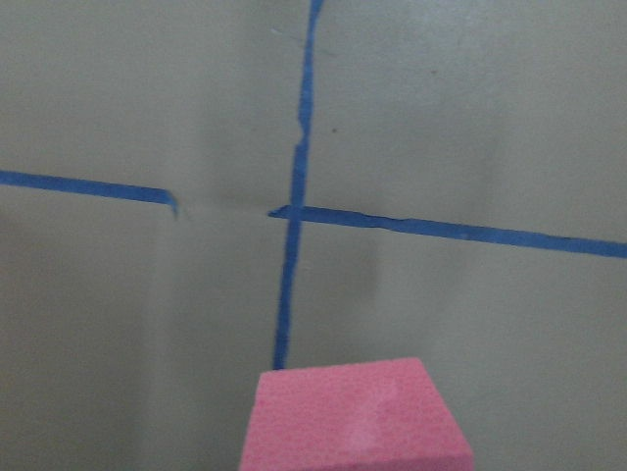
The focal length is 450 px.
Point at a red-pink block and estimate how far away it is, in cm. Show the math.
Pixel: (377, 416)
Opposite edges: (252, 414), (451, 414)
Size in pixels = 451 - 252 = 199 px
Real size ≈ 6.4 cm
Depth = focal length × real size / size in pixels = 450 × 6.4 / 199 = 14.5 cm
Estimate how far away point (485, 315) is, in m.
0.300
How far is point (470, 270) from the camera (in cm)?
30.0
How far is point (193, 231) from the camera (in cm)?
31.7
